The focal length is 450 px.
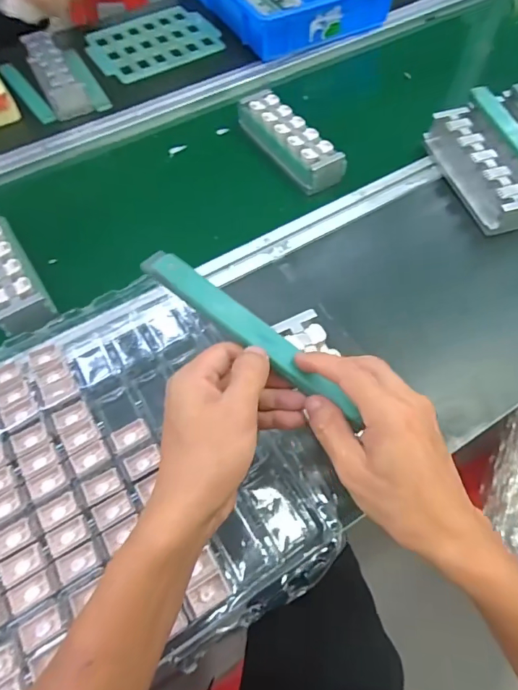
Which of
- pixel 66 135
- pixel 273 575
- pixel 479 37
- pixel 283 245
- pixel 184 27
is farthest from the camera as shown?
pixel 479 37

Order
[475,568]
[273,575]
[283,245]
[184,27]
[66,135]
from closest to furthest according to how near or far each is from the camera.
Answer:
[475,568], [273,575], [283,245], [66,135], [184,27]

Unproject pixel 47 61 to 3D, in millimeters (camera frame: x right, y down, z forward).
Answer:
(-347, -464, 731)

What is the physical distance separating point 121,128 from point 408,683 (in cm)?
122.2

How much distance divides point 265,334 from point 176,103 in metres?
0.588

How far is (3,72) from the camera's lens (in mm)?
780

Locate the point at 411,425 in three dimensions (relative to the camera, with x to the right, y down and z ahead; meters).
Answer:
(0.093, 0.049, 0.274)

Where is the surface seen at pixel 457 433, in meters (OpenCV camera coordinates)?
(0.202, 0.090, 0.453)

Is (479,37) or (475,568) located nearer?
(475,568)

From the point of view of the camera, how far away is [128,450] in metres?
0.436

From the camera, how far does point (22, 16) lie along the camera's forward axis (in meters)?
0.654

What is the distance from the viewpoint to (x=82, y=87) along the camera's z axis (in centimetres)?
70.3

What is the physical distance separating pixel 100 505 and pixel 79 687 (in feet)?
0.615

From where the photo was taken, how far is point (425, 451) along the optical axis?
0.273 metres

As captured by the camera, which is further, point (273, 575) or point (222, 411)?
point (273, 575)

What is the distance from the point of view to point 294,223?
1.933ft

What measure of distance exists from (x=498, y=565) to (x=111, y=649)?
22.5 cm

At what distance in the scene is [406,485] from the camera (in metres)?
0.269

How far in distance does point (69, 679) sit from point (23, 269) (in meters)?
0.445

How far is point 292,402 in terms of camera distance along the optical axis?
325mm

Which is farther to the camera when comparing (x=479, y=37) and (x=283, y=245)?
(x=479, y=37)

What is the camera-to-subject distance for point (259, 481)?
0.429 m

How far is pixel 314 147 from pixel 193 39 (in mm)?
408
